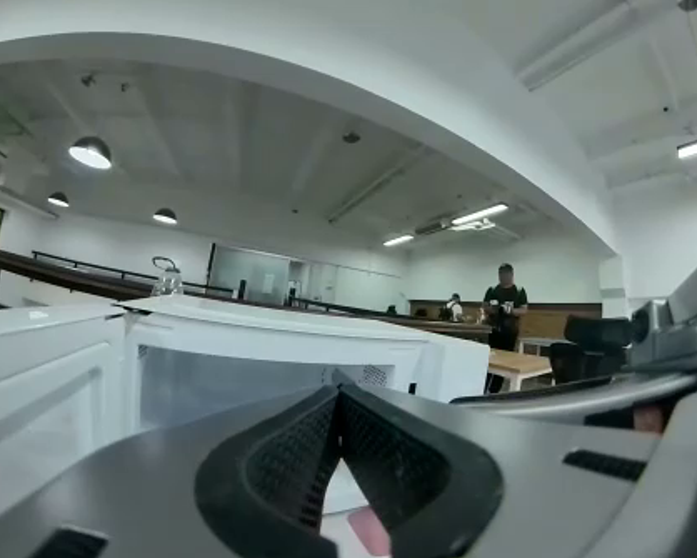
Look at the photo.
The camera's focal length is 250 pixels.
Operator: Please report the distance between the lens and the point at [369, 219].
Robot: That's 227.5 inches.
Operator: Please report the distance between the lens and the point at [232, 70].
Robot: That's 38.4 inches.
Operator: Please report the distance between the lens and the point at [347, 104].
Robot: That's 47.9 inches.
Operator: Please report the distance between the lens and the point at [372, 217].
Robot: That's 227.0 inches.
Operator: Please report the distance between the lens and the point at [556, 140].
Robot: That's 82.4 inches.
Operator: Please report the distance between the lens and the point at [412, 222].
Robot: That's 223.0 inches.
